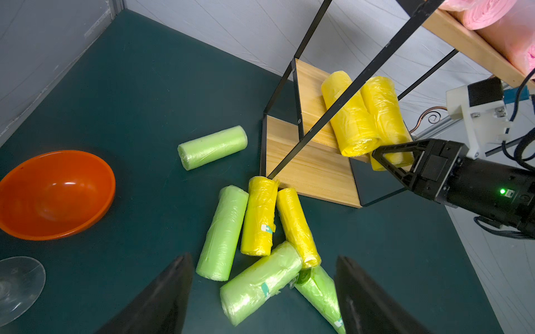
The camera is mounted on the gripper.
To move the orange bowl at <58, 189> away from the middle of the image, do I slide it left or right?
left
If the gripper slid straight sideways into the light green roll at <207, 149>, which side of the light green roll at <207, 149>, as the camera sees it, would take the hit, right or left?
right
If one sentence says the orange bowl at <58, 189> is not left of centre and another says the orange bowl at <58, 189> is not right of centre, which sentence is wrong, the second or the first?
the first
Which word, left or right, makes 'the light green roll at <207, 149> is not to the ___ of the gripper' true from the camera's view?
right
